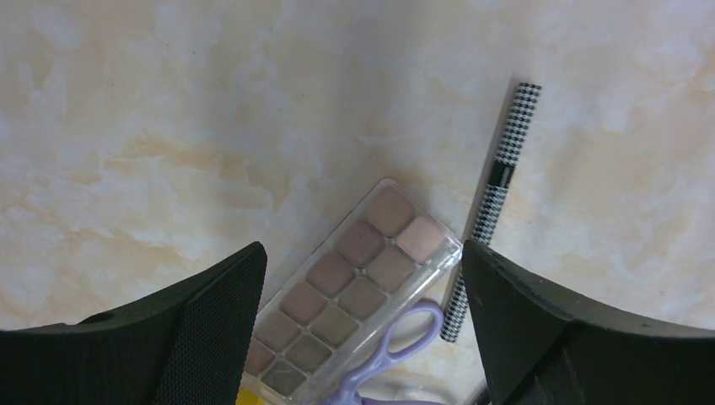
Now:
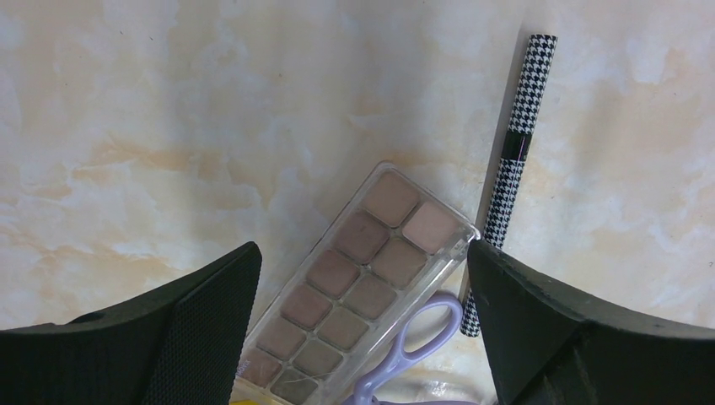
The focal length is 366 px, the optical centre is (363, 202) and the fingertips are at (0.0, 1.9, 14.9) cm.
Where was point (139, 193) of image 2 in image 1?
[163, 186]
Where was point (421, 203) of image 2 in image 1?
[415, 217]
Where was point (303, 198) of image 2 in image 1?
[311, 204]
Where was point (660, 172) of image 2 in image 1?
[622, 208]
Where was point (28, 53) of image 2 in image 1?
[83, 55]
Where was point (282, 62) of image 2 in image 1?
[305, 84]
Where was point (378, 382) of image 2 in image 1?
[362, 378]
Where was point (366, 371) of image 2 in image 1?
[352, 367]
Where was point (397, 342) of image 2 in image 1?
[383, 343]
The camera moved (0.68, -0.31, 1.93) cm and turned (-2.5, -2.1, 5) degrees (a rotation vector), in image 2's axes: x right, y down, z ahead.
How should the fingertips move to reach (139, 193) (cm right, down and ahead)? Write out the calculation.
In image 1: (163, 186)
Lens distortion: small
Without the rotation = (163, 186) rotated by (2.5, 2.1, -5) degrees = (178, 187)
Parallax in x = 178 − 139 = 39 px
Pixels from centre = 178 − 363 = -185 px
Depth = (focal length × move right − pixels from centre × move ahead) ÷ parallax = (366 × 0.68 − (-185) × 1.93) ÷ 39 = (248.88 − (-357.05)) ÷ 39 = 605.93 ÷ 39 = 15.5 cm
Right of the camera = (x − centre x) × depth ÷ focal length = (139 − 363) × 15.5 ÷ 366 = -9.5 cm
Down from the camera = (y − centre y) × depth ÷ focal length = (193 − 202) × 15.5 ÷ 366 = -0.4 cm
Offset = (right, down, depth) − fingertips = (-9.5, -0.4, 15.5) − (0.0, 1.9, 14.9) = (-9.5, -2.3, 0.6) cm
If I closed now, would that point be between the fingertips? no
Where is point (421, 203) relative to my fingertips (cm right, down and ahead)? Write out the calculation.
In image 1: (415, 217)
Lens distortion: small
Without the rotation = (415, 217) rotated by (2.5, 2.1, -5) degrees = (429, 196)
Parallax in x = 429 − 421 = 8 px, too small to triangulate
Depth by eye ≈ 15.1 cm
Right of the camera = (x − centre x) × depth ÷ focal length = (421 − 363) × 15.1 ÷ 366 = 2.4 cm
Down from the camera = (y − centre y) × depth ÷ focal length = (203 − 202) × 15.1 ÷ 366 = 0.0 cm
Offset = (right, down, depth) − fingertips = (2.4, 0.0, 15.1) − (0.0, 1.9, 14.9) = (2.4, -1.9, 0.2) cm
If I closed now, would that point be between the fingertips? no
